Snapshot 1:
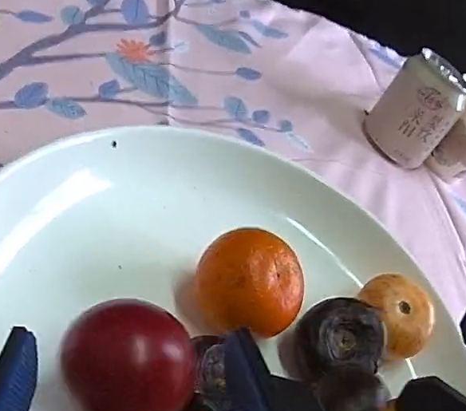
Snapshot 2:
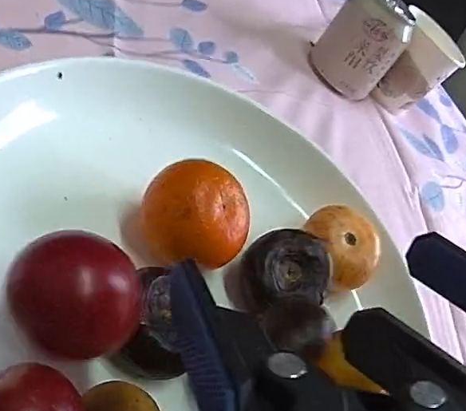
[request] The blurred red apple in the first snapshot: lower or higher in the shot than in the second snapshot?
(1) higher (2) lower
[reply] (2)
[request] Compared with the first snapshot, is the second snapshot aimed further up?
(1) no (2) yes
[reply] (1)
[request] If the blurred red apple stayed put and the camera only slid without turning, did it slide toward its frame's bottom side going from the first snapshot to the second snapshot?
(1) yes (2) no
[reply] (1)
